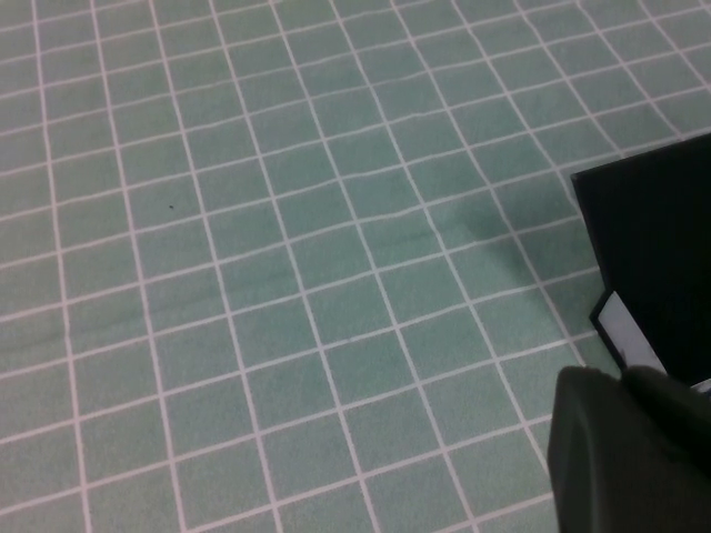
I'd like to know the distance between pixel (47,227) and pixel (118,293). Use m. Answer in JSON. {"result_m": 0.080}
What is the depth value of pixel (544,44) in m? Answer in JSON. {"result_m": 0.524}
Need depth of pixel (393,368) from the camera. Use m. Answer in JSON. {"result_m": 0.389}
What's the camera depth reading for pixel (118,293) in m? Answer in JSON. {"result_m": 0.427}
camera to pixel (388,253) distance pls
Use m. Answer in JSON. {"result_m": 0.431}
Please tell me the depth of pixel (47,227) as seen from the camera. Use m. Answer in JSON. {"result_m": 0.459}
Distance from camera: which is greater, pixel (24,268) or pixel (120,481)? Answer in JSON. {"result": "pixel (24,268)"}
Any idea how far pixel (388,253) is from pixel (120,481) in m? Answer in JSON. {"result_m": 0.205}
